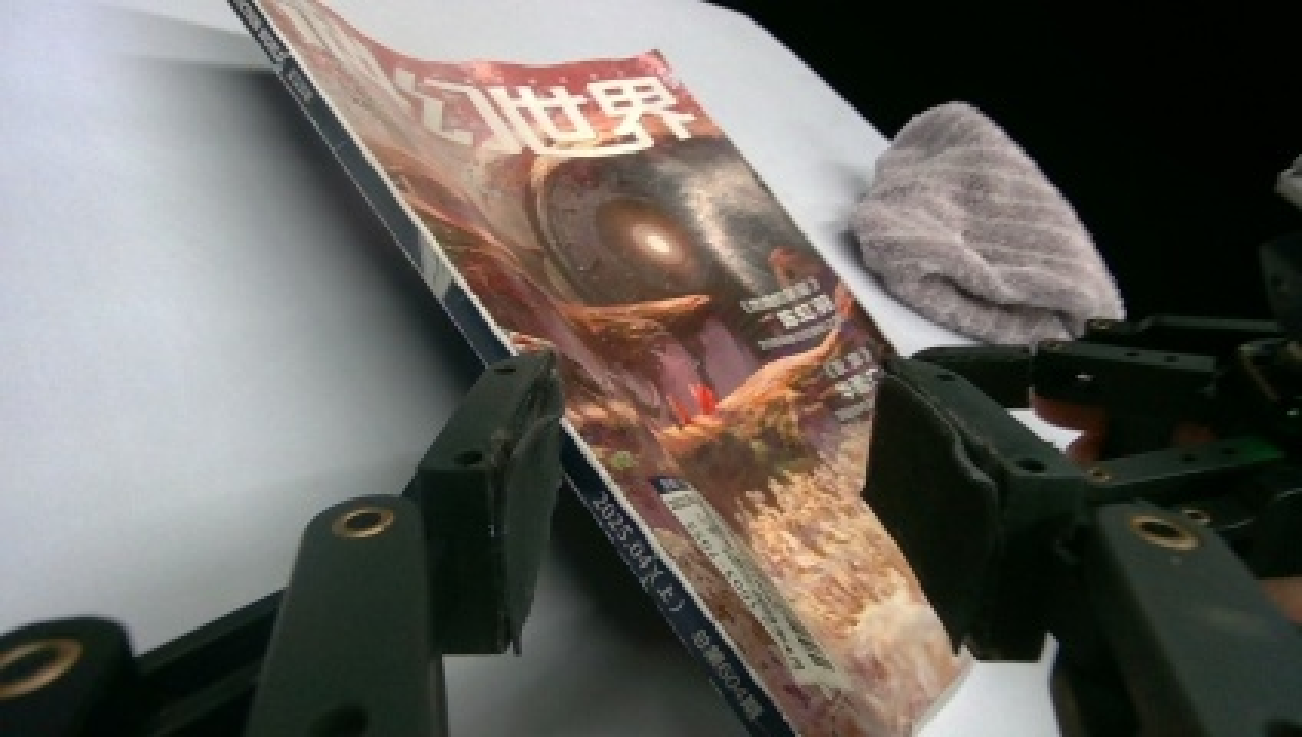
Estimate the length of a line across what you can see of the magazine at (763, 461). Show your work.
Physical size ≈ 25.5 cm
Edge pixels: (477, 59), (935, 702)
Apparent size = √((935 - 477)² + (702 - 59)²) = 789 px
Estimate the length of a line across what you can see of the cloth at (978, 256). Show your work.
Physical size ≈ 8.9 cm
Edge pixels: (921, 314), (1049, 186)
Apparent size = √((1049 - 921)² + (314 - 186)²) = 181 px
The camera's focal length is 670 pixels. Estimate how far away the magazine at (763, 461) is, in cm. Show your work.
Depth = focal length × physical size / apparent size = 670 × 25.5 / 789 = 21.7 cm
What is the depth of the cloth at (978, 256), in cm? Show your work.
Depth = focal length × physical size / apparent size = 670 × 8.9 / 181 = 32.9 cm
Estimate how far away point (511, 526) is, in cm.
7.5
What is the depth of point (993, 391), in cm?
23.1
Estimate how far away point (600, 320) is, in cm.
19.0
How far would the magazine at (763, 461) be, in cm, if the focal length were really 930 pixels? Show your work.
Depth = focal length × physical size / apparent size = 930 × 25.5 / 789 = 30.1 cm
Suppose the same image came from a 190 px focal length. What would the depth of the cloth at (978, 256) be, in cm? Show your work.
Depth = focal length × physical size / apparent size = 190 × 8.9 / 181 = 9.3 cm
